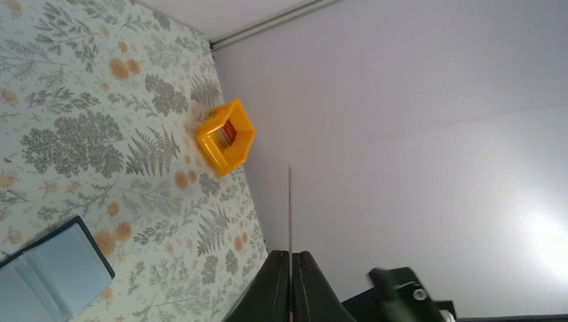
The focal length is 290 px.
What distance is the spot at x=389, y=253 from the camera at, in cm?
It's roughly 88.4 centimetres from the lens.
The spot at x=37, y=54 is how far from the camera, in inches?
Approximately 15.4 inches.
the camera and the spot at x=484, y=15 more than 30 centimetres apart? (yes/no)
Yes.
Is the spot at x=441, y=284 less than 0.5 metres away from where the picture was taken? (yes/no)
No.
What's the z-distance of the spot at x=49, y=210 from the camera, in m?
0.362 metres from the camera.
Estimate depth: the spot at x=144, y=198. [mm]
It's 506 millimetres away.
